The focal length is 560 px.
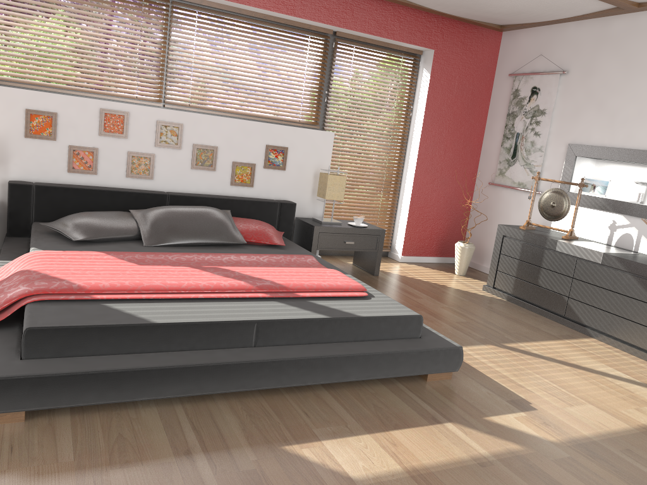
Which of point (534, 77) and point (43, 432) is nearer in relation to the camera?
point (43, 432)

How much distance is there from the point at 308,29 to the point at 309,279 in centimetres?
281

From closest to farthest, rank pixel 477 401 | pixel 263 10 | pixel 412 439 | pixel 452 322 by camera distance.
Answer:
pixel 412 439
pixel 477 401
pixel 452 322
pixel 263 10

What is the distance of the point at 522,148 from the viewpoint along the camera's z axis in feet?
17.6

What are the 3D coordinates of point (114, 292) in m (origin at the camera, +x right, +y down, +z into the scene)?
(-0.95, 0.23, 2.53)

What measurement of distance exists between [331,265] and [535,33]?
129 inches

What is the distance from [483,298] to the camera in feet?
15.4

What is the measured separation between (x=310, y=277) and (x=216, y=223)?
3.41ft

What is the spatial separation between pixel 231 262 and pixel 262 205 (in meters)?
1.34

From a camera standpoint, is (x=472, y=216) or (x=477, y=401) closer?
(x=477, y=401)

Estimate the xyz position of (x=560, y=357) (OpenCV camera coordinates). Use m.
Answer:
(1.48, 0.72, 3.50)

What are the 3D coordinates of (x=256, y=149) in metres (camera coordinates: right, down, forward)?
(-0.56, -0.78, 4.72)

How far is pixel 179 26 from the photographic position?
450 centimetres

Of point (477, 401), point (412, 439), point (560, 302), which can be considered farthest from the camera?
point (560, 302)

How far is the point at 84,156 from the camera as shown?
13.6 ft

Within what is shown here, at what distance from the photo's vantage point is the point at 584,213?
4.76 metres

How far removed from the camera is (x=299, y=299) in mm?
2906

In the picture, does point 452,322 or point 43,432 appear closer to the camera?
point 43,432

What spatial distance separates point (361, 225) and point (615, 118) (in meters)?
2.24

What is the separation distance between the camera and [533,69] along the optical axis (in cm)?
531

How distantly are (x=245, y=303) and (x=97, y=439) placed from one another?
0.94 metres

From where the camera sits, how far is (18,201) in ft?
12.6

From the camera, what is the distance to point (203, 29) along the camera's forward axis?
4.64 m
